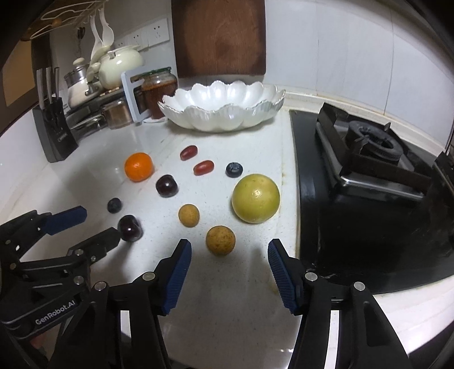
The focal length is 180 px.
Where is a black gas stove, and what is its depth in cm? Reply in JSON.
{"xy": [377, 199], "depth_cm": 18.1}
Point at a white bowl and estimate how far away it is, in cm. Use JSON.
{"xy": [212, 114], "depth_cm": 26.1}
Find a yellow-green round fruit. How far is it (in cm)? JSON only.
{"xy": [256, 197], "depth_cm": 15.4}
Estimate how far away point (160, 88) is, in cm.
36.5
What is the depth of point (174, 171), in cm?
25.3
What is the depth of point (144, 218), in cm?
19.0
